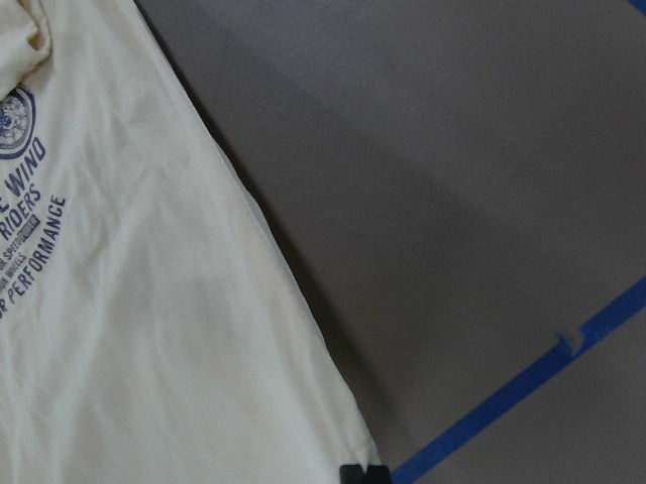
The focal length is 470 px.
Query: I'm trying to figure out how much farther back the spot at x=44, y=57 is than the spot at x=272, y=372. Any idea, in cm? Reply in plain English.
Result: Estimated 7.7 cm.
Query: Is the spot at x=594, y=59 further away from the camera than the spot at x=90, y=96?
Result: no
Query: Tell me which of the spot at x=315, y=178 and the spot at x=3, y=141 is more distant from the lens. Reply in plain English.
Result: That would be the spot at x=3, y=141.
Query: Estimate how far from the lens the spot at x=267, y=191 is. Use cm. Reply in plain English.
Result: It's 25.5 cm away.
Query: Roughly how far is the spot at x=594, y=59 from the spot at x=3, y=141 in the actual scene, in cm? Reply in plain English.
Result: Somewhere around 34.5 cm.
